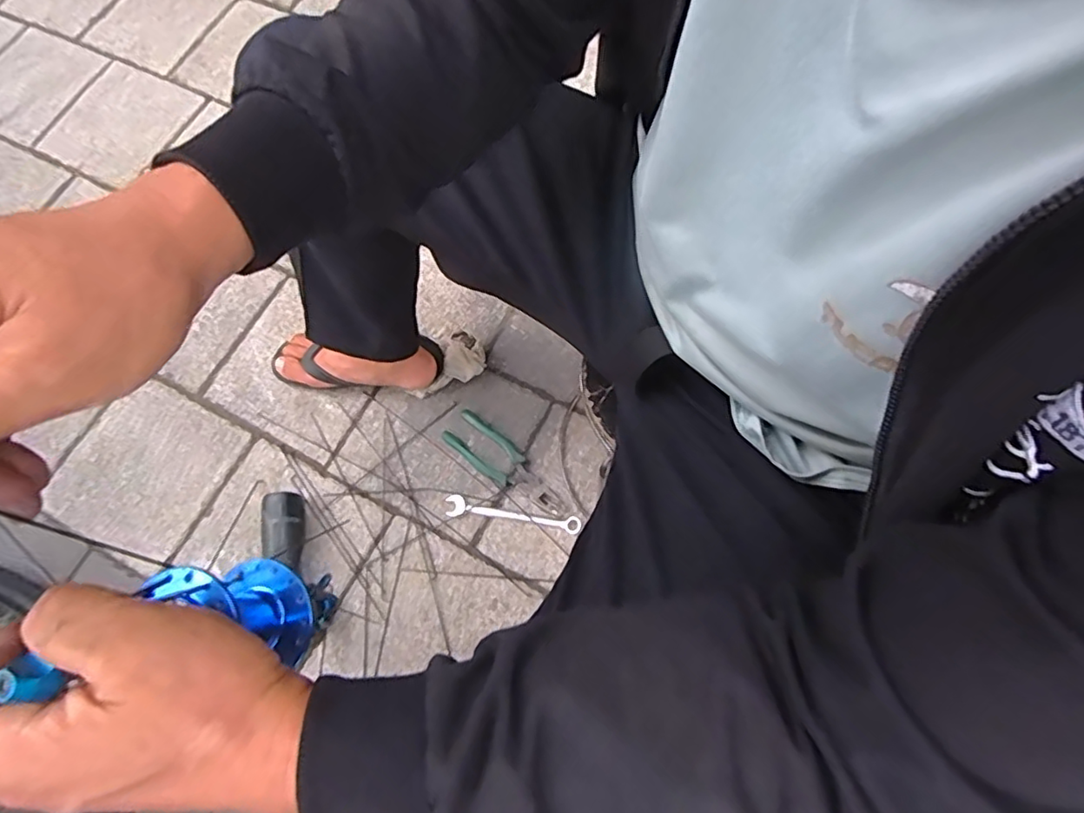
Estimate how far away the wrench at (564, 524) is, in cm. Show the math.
Edges: (446, 503), (581, 522)
Physical size parallel to the image plane ≈ 19.1 cm
Apparent size = sqrt((581 - 446)^2 + (522 - 503)^2) = 136 px
Focal length ≈ 600 px
Distance from the camera = focal length * physical size / apparent size = 600 * 19.1 / 136 = 84.3 cm
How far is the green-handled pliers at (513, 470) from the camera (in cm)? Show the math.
Edges: (446, 430), (559, 517)
Physical size parallel to the image plane ≈ 20.4 cm
Apparent size = sqrt((559 - 446)^2 + (517 - 430)^2) = 143 px
Distance from the camera = focal length * physical size / apparent size = 600 * 20.4 / 143 = 85.6 cm
